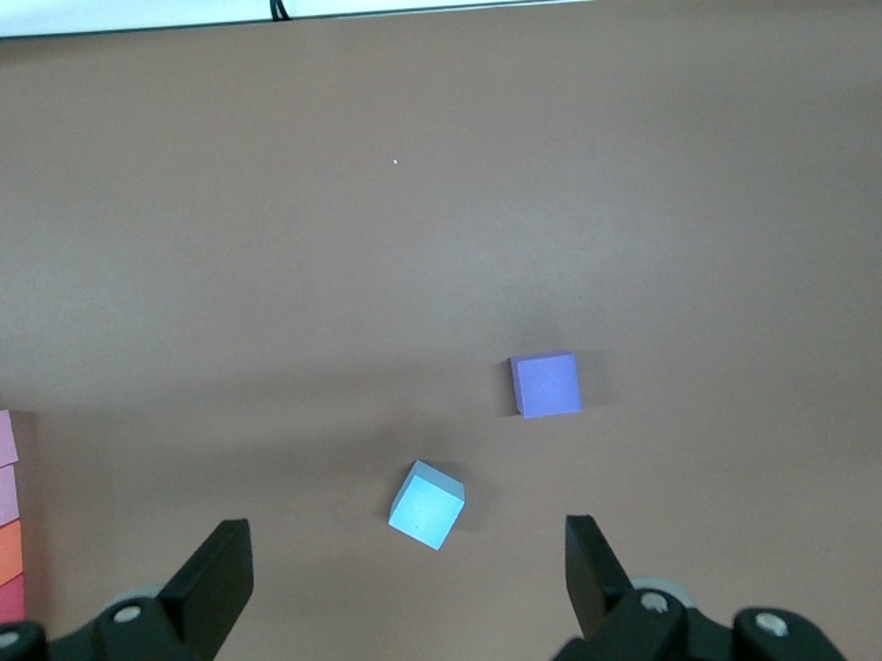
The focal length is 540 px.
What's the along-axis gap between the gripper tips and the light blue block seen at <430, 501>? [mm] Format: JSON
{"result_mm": 372}
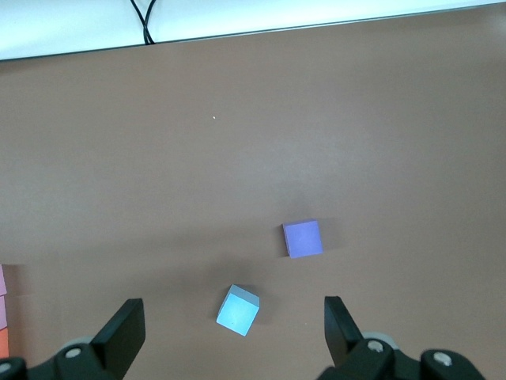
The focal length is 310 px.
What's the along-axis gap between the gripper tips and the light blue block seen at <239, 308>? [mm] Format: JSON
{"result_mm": 371}
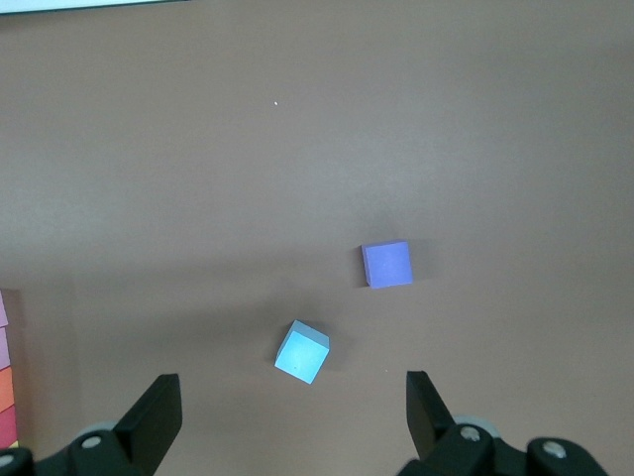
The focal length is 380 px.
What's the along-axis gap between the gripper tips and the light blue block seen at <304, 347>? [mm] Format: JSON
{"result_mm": 374}
